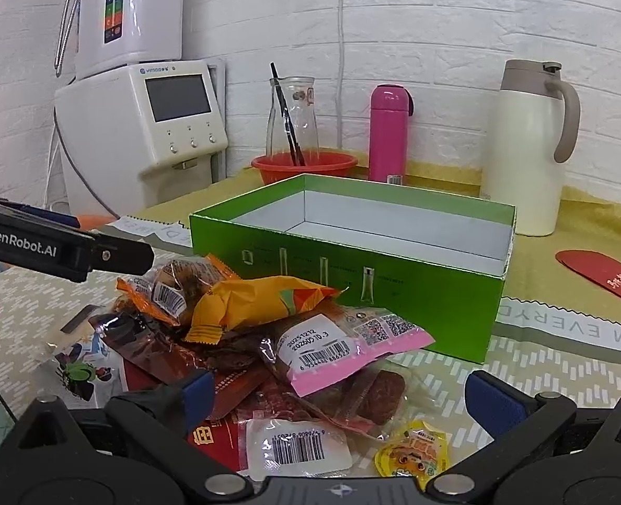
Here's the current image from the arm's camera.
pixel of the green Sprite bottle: Green Sprite bottle not visible
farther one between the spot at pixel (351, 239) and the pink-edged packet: spot at pixel (351, 239)
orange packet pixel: (257, 301)
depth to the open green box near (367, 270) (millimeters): 272
